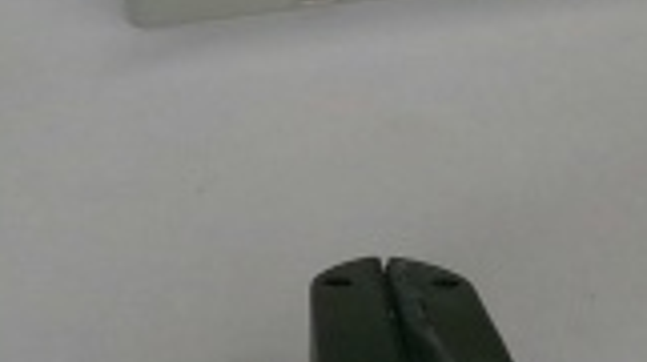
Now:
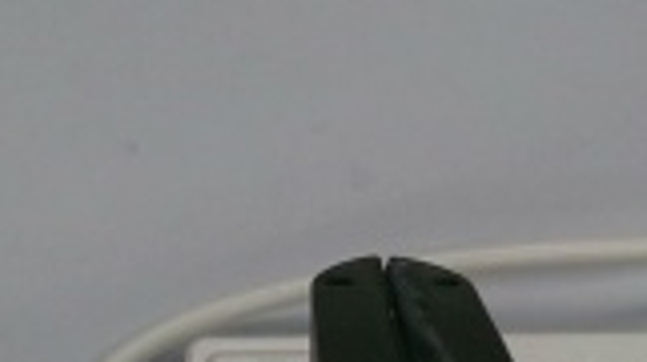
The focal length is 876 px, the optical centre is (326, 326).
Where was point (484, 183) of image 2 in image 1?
out of view
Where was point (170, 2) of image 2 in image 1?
out of view
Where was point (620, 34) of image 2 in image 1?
out of view
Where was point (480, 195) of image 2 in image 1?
out of view
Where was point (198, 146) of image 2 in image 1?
out of view
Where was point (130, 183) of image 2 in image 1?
out of view
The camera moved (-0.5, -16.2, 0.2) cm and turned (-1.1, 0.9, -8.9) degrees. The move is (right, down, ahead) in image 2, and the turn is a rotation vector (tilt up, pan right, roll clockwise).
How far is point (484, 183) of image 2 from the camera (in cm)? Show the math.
Same point in image 1: out of view, so can't triangulate
Estimated depth: about 24.8 cm
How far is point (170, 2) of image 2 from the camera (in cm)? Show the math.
Same point in image 1: out of view, so can't triangulate
Estimated depth: about 26.7 cm
